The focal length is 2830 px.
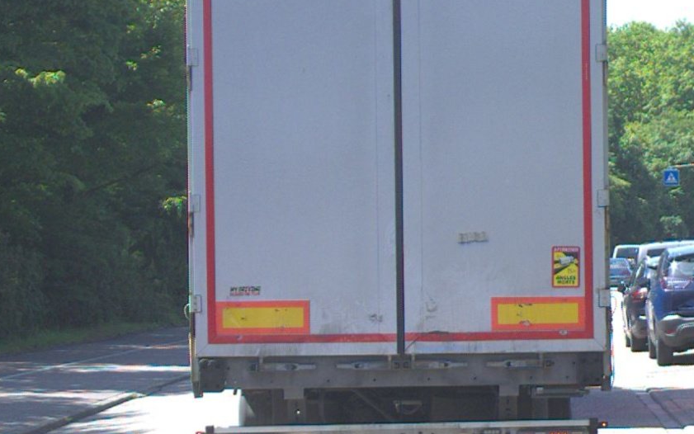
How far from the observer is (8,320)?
179ft

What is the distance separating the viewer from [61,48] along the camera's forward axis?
51267 mm

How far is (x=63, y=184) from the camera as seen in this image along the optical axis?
2316 inches

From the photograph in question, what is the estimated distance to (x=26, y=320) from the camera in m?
54.6

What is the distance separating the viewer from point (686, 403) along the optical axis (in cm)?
2962

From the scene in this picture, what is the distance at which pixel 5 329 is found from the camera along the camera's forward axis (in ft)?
180

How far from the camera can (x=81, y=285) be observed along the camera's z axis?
64708 mm

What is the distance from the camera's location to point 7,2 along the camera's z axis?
173 feet

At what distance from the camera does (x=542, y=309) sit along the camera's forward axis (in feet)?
54.3
